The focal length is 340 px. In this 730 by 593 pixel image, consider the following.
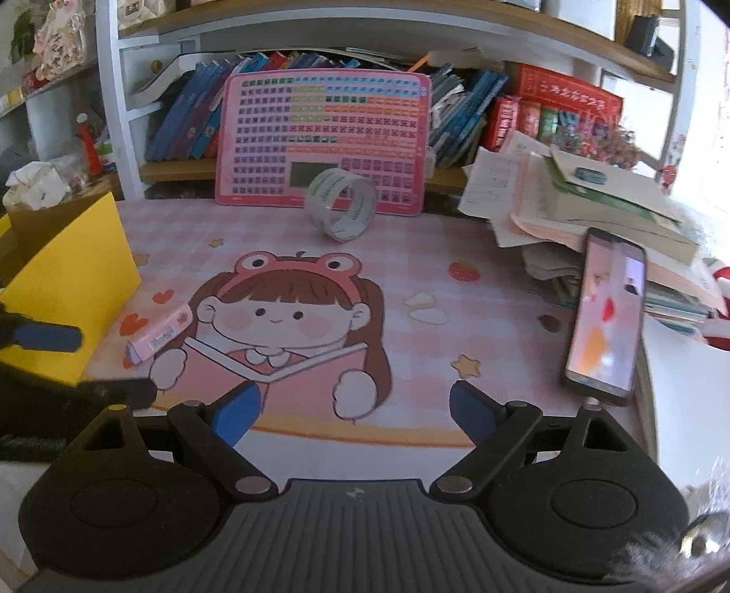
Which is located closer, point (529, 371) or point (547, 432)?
point (547, 432)

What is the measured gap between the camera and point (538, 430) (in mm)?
78

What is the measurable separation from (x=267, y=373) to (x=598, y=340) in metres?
0.28

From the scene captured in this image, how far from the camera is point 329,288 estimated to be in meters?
0.35

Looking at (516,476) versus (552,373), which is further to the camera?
(552,373)

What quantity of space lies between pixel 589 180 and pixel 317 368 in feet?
1.16

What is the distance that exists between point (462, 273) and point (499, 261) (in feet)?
0.21

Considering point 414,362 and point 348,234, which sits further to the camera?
point 348,234

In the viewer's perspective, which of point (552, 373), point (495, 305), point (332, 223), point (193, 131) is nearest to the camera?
point (552, 373)

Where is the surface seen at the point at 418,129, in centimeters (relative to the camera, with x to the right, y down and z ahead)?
(7.8, -23.7, 44.1)

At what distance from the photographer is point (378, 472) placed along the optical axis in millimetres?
205

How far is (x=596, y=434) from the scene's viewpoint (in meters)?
0.07

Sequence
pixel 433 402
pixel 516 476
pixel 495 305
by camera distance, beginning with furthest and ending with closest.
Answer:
1. pixel 495 305
2. pixel 433 402
3. pixel 516 476

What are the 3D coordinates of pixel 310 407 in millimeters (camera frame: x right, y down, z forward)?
(-40, 81, 241)

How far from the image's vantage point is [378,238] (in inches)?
16.90

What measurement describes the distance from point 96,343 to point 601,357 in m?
0.47

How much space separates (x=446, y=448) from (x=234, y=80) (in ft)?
1.83

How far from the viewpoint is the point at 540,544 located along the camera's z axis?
0.04 metres

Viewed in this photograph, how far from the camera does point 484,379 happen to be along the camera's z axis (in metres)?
0.27

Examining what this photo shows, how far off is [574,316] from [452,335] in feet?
0.38

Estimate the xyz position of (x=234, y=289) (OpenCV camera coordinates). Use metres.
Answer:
(-0.136, -0.008, 0.340)

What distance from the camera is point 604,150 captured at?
16.59 inches

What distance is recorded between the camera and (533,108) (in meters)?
0.49
